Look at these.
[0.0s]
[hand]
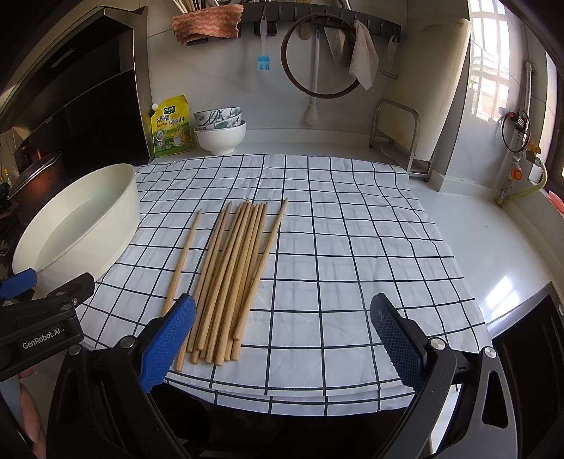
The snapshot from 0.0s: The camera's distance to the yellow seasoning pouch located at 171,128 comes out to 51.2cm.
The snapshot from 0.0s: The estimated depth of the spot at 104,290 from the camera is 20.5cm.
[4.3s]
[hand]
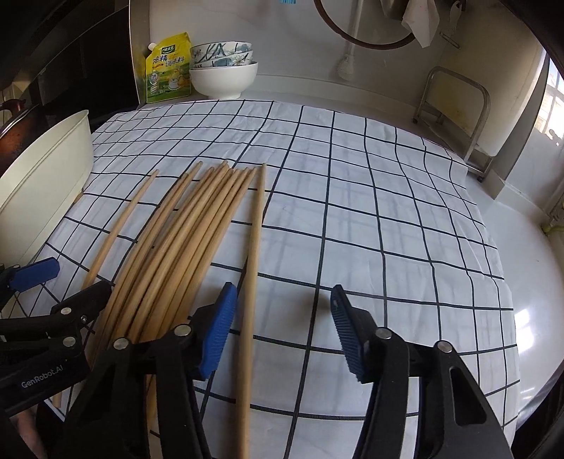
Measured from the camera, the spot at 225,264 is 13.8cm away.
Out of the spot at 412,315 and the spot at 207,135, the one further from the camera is the spot at 207,135.
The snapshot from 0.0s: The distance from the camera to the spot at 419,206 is 35.3cm.
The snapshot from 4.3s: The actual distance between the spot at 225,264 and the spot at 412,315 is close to 13.2cm.
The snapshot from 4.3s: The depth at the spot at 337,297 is 10.7cm.
